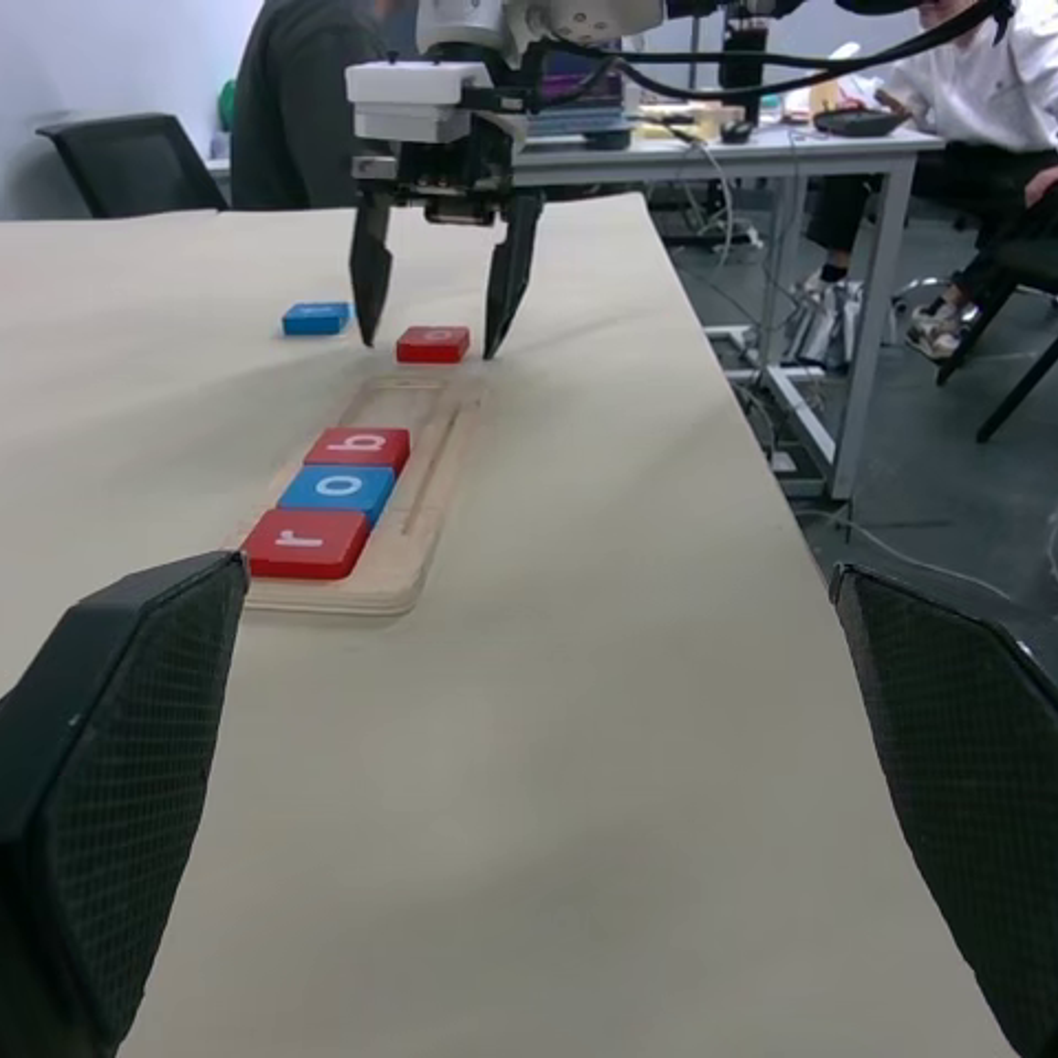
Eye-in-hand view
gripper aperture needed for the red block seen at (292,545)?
3.2 cm
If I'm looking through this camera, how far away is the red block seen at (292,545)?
22.4 cm
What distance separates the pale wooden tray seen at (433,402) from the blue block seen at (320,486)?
8.7 cm
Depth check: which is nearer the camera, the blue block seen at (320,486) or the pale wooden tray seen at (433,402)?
the blue block
